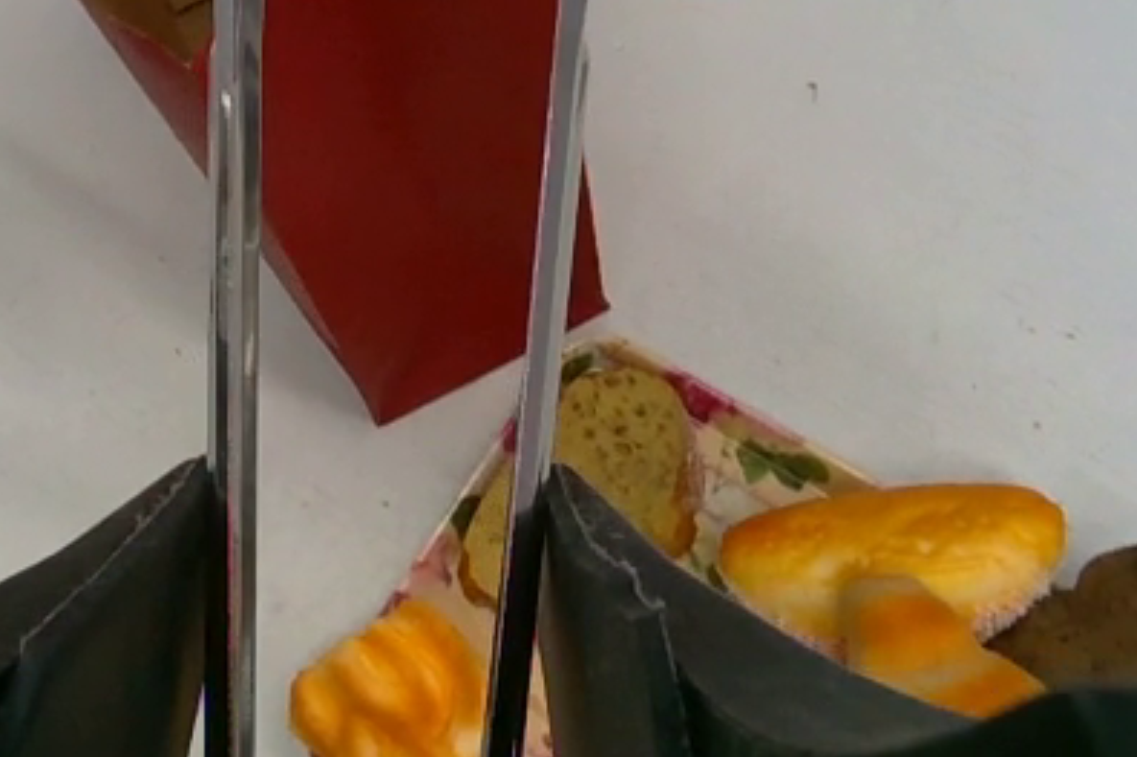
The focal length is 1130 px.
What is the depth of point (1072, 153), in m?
0.482
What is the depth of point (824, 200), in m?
0.492
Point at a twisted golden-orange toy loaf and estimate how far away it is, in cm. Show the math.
Position in the image: (983, 542)
Opposite edges: (727, 578), (1060, 553)
Apparent size = sqrt((1060 - 727)**2 + (578 - 553)**2) = 334 px
True size ~ 11.0 cm
Depth = focal length * true size / apparent size = 1130 * 11.0 / 334 = 37.2 cm
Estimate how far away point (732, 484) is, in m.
0.455
